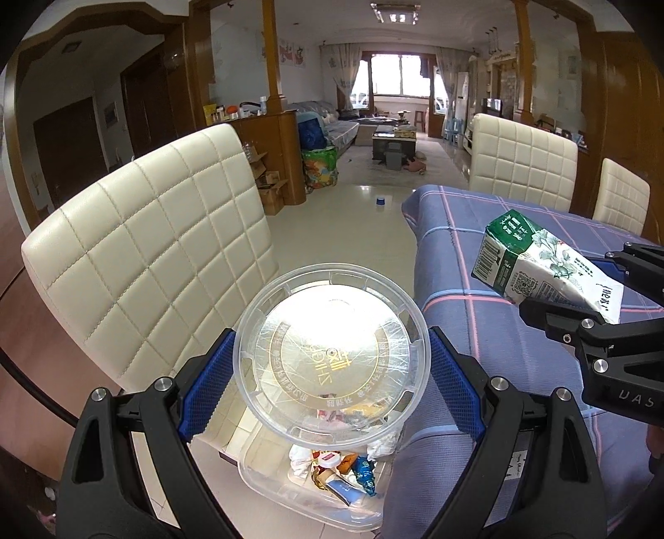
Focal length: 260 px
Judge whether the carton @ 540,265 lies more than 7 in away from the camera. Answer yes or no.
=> No.
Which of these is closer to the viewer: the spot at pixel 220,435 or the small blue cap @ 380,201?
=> The spot at pixel 220,435.
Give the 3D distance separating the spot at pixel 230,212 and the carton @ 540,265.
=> Approximately 40.3 cm.
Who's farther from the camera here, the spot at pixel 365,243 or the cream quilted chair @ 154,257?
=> The spot at pixel 365,243.
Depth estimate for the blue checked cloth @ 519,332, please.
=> Approximately 22.9 cm.
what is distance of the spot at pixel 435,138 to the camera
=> Approximately 481.7 cm.
